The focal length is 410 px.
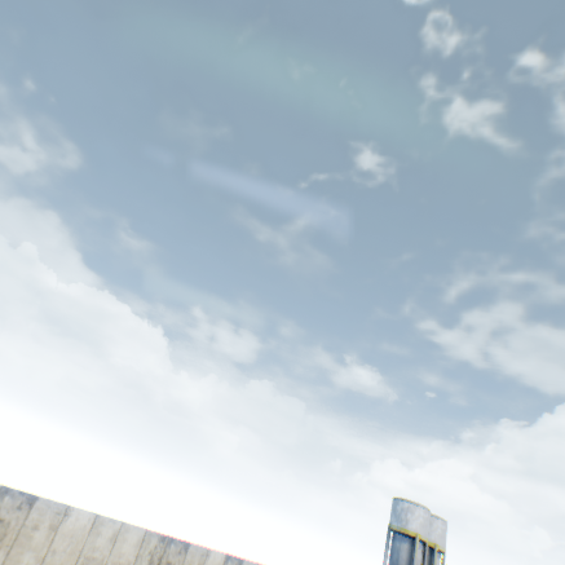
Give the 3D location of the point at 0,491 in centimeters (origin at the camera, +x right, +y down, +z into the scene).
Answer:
(-878, 640, 1208)

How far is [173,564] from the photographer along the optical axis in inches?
669

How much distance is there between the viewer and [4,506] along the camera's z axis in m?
12.2

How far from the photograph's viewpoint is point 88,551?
14.2 m

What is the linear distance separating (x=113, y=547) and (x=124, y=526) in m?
0.71

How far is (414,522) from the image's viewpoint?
50.5 m

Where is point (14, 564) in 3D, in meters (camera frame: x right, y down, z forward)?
(-8.38, 8.64, 12.33)

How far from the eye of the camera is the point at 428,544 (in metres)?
53.7

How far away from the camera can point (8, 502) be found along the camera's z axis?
12.2 m

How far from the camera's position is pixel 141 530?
15910 millimetres

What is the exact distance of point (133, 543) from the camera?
1561cm

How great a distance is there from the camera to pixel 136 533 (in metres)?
15.7

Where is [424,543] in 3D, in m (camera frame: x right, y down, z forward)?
(15.17, 29.28, 51.48)
